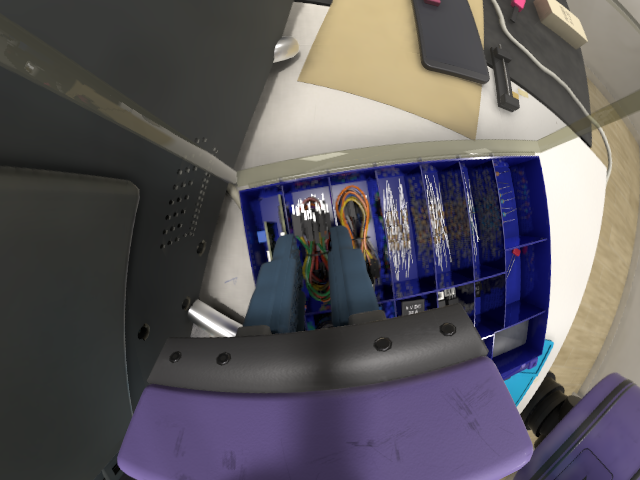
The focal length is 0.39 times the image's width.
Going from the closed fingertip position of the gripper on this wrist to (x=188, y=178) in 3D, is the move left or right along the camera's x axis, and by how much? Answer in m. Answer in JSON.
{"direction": "left", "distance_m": 0.078}

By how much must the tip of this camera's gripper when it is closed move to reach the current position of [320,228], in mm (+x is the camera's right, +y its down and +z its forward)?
(3, -13, -5)

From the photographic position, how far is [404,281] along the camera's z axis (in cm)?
20.2

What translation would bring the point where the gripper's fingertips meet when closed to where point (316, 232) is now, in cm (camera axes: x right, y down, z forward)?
(0.0, -1.1, -0.6)

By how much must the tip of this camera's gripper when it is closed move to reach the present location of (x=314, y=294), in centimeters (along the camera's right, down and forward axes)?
(-0.1, 2.9, 0.6)

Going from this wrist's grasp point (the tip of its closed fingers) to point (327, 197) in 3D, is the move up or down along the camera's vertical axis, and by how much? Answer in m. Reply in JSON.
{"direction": "up", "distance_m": 0.041}

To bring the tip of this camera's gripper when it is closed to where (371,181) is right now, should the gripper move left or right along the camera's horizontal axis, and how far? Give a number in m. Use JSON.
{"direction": "right", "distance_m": 0.041}

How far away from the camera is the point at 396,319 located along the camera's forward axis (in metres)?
0.063

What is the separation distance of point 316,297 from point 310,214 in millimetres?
53

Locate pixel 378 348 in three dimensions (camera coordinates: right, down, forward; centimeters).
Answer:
(1.4, 2.7, 5.6)

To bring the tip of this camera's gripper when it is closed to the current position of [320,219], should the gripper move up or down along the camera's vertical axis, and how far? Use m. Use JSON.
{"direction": "up", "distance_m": 0.018}

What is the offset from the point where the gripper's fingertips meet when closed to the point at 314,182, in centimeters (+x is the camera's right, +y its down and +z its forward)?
(-0.1, -4.7, 2.1)

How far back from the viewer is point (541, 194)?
0.510ft

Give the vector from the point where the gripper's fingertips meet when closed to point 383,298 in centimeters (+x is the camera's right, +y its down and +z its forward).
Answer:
(4.8, 3.5, 1.7)

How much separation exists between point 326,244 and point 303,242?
1.7cm

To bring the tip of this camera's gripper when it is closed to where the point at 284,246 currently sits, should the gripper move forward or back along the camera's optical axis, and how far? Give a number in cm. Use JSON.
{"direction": "back", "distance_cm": 2.0}

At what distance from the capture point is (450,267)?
0.663ft

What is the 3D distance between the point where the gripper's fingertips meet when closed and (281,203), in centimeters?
4.3

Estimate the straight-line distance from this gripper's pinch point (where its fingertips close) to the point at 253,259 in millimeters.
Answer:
46
